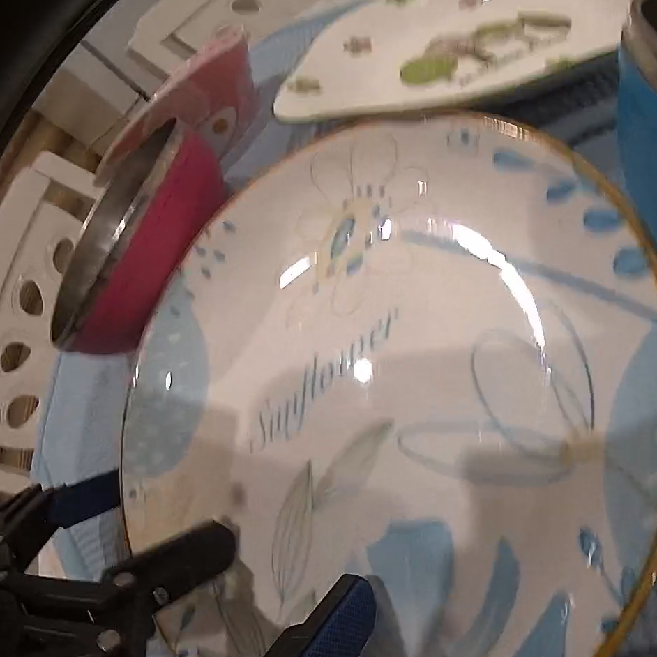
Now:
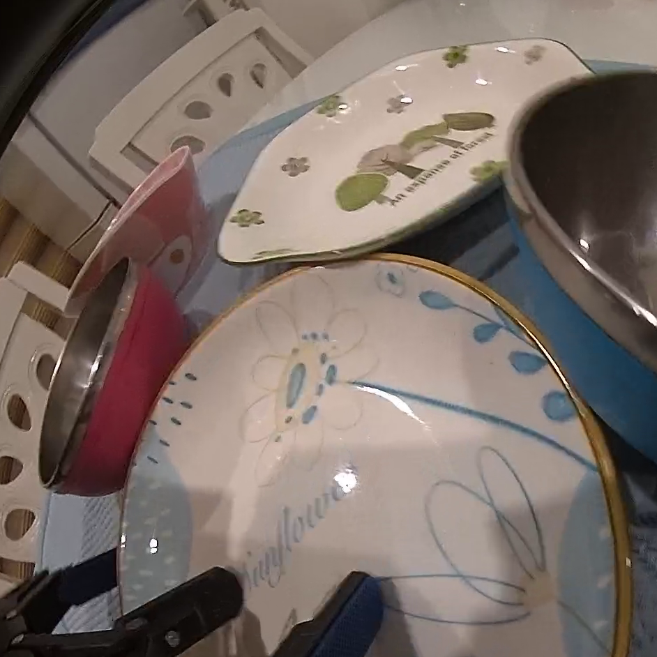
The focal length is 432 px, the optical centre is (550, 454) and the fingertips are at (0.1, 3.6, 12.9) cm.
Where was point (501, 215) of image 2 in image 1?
[572, 103]
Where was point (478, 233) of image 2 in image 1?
[544, 118]
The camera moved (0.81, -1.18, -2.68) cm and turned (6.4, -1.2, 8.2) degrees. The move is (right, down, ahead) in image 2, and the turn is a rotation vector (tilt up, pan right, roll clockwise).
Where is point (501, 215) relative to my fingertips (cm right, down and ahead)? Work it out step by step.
Same point in image 1: (572, 103)
Lens distortion: too large to triangulate
Depth by eye ≈ 16.6 cm
Right of the camera ≈ -2.1 cm
Down from the camera ≈ -10.4 cm
From the fingertips = (right, down, depth) − fingertips = (-2.1, -10.4, 16.6) − (0.1, 3.6, 12.9) = (-2.2, -14.0, 3.7) cm
Between the fingers? no
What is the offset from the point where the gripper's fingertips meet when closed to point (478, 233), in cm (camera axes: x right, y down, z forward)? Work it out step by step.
Same point in image 1: (544, 118)
Lens distortion: too large to triangulate
Depth by eye ≈ 16.5 cm
Right of the camera ≈ -3.1 cm
Down from the camera ≈ -9.5 cm
From the fingertips = (right, down, depth) − fingertips = (-3.1, -9.5, 16.5) − (0.1, 3.6, 12.9) = (-3.2, -13.1, 3.6) cm
Between the fingers? no
